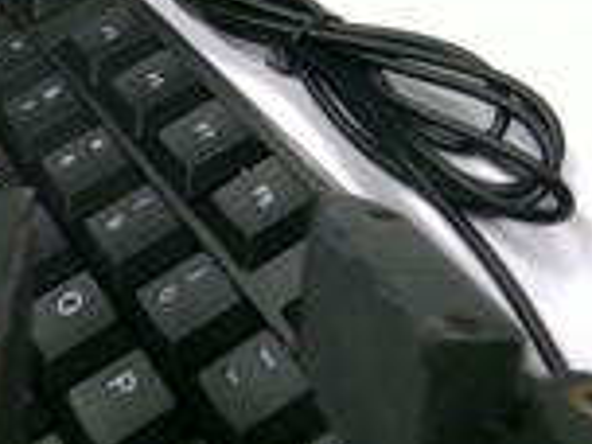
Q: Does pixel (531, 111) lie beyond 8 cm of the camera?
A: Yes.
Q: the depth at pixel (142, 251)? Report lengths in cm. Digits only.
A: 15.0
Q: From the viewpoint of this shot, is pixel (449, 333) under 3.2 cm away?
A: No.
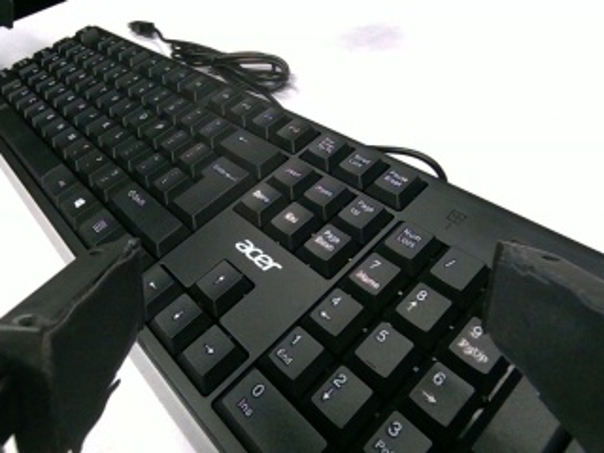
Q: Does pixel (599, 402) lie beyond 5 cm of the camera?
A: Yes.
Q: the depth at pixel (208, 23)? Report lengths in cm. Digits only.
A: 36.5
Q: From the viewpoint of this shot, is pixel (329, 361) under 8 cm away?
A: No.
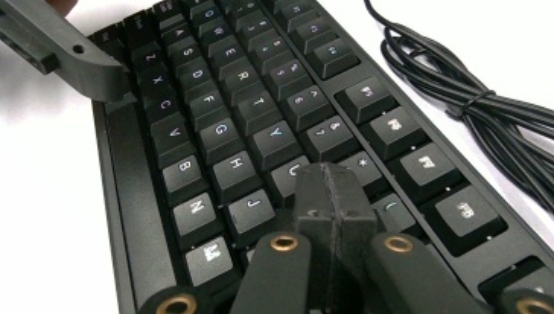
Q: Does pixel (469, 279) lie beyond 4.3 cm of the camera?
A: Yes.
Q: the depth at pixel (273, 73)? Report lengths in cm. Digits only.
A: 14.8
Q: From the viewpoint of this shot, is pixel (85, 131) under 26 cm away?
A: Yes.
